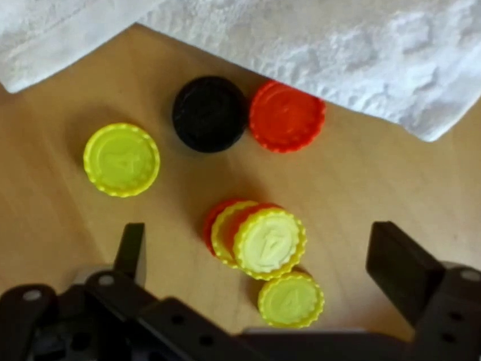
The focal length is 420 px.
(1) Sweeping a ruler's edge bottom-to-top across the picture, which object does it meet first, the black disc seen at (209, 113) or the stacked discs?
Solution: The stacked discs.
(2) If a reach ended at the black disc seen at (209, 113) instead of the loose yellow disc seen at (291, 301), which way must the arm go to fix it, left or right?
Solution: Right.
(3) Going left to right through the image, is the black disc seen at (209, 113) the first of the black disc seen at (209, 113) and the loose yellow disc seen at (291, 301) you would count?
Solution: Yes.
